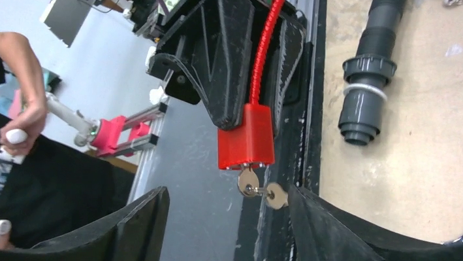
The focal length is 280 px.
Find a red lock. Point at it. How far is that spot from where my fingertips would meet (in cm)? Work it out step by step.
Where the fingertips would meet: at (229, 185), depth ~ 14.8 cm
Red lock: at (245, 142), depth ~ 14.3 cm
Ahead = object depth - fingertip depth = 14.3 - 14.8 = -0.5 cm
Right of the fingertips ~ 0.8 cm
Down from the fingertips ~ -2.2 cm
Total distance = sqrt(ahead**2 + right**2 + down**2) = sqrt((-0.5)**2 + 0.8**2 + (-2.2)**2) = 2.4 cm
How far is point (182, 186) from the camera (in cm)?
66.7
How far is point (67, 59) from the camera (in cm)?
257.6
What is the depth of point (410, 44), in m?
0.398
